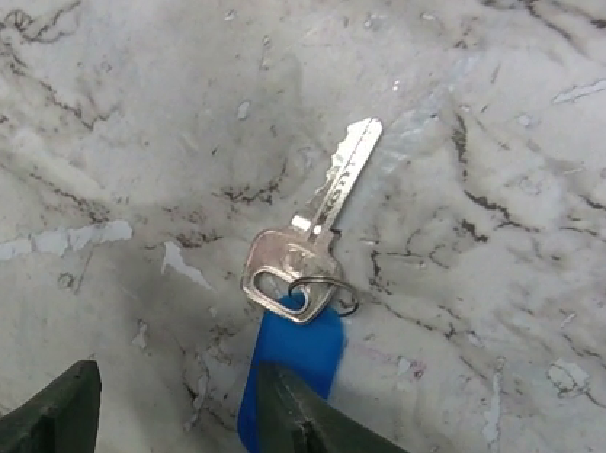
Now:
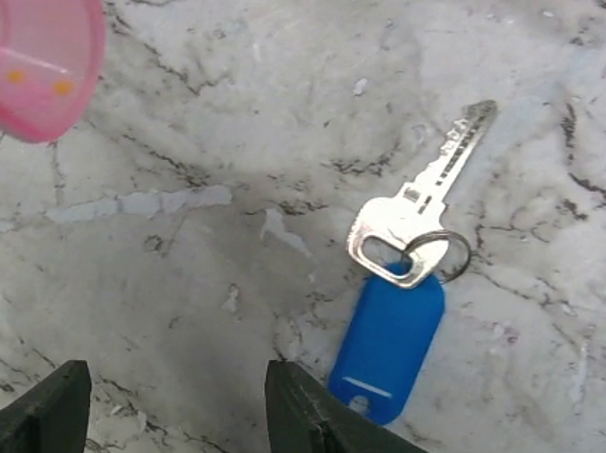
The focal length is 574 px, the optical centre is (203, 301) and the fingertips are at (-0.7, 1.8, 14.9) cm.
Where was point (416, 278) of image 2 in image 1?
[311, 312]
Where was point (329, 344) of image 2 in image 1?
[235, 380]
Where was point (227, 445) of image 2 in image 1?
out of view
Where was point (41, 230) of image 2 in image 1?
out of view
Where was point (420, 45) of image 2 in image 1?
[299, 62]
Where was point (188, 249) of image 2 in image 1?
[96, 285]
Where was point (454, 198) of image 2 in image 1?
[346, 224]
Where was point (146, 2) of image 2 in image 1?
[38, 39]
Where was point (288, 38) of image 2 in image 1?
[170, 65]
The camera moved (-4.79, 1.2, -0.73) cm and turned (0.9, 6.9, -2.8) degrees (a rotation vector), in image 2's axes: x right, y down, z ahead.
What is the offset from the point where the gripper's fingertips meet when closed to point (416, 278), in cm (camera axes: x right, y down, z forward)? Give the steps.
In image 1: (311, 312)
Lens distortion: small
Without the rotation = (311, 312) rotated by (-0.9, -6.9, 2.8) degrees = (240, 324)
Disparity in x = 240 - 416 = -176 px
Pixels from centre = 240 - 203 = 37 px
Depth = (focal length × move right - pixels from centre × move ahead) / disparity = (574 × (-4.79) - 37 × (-0.73)) / (-176) = (-2749.46 - (-27.01)) / (-176) = -2722.45 / (-176) = 15.5 cm
Right of the camera = (x - centre x) × depth / focal length = (416 - 203) × 15.5 / 574 = 5.8 cm
Down from the camera = (y - centre y) × depth / focal length = (278 - 301) × 15.5 / 574 = -0.6 cm
Offset = (right, down, depth) - fingertips = (5.8, -0.6, 15.5) - (-0.7, 1.8, 14.9) = (6.5, -2.4, 0.6) cm
Between the fingers? no
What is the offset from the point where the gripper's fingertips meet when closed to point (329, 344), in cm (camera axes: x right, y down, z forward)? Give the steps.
In image 1: (235, 380)
Lens distortion: small
Without the rotation = (235, 380) rotated by (-0.9, -6.9, 2.8) degrees = (162, 389)
Disparity in x = 162 - 329 = -167 px
Pixels from centre = 162 - 203 = -41 px
Depth = (focal length × move right - pixels from centre × move ahead) / disparity = (574 × (-4.79) - (-41) × (-0.73)) / (-167) = (-2749.46 - 29.93) / (-167) = -2779.39 / (-167) = 16.6 cm
Right of the camera = (x - centre x) × depth / focal length = (329 - 203) × 16.6 / 574 = 3.6 cm
Down from the camera = (y - centre y) × depth / focal length = (344 - 301) × 16.6 / 574 = 1.2 cm
Offset = (right, down, depth) - fingertips = (3.6, 1.2, 16.6) - (-0.7, 1.8, 14.9) = (4.3, -0.6, 1.7) cm
Between the fingers? maybe
